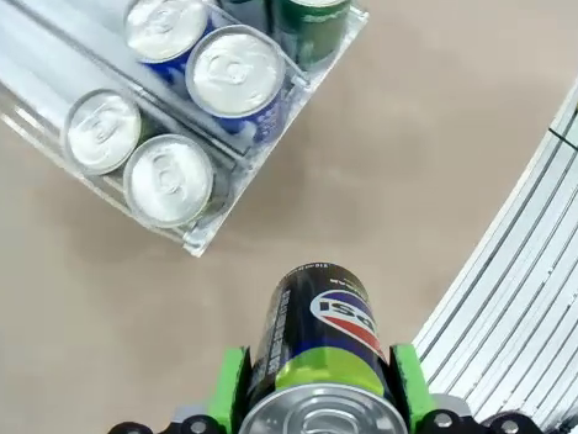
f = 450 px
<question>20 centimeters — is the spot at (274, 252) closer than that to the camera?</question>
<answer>No</answer>
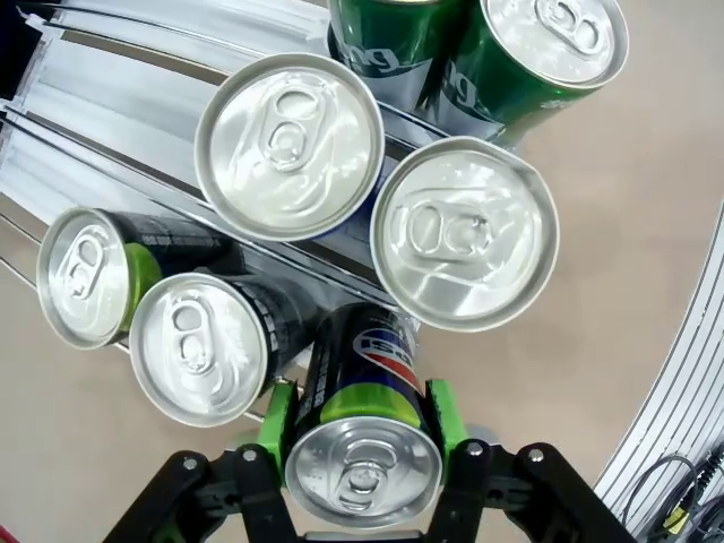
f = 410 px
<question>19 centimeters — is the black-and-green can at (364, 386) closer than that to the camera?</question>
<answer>Yes</answer>
